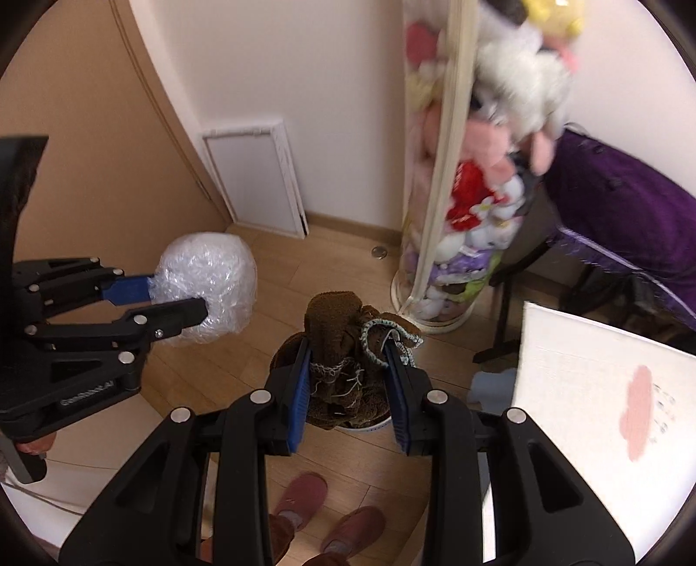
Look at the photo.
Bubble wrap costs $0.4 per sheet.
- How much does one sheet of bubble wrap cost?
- One sheet of bubble wrap costs $0.4.
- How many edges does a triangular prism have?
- Nine edges
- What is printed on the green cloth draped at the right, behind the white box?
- That cloth is purple, not green, and no print is clear.
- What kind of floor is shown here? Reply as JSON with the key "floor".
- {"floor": "light wood planks"}
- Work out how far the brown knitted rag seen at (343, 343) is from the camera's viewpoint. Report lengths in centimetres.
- 11.1 centimeters
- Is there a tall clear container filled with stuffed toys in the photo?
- Yes, there is.
